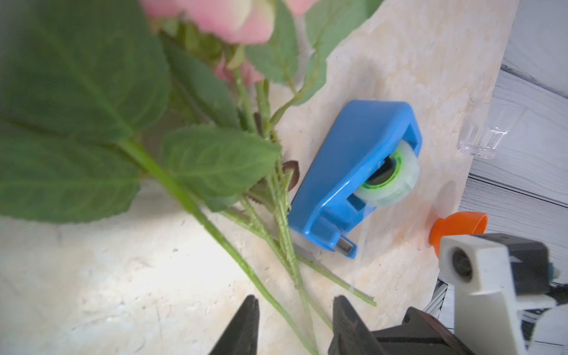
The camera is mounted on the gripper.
[request] Quick question, how long is the blue plastic tape dispenser?
[a] 0.051 m
[b] 0.244 m
[c] 0.111 m
[reply] c
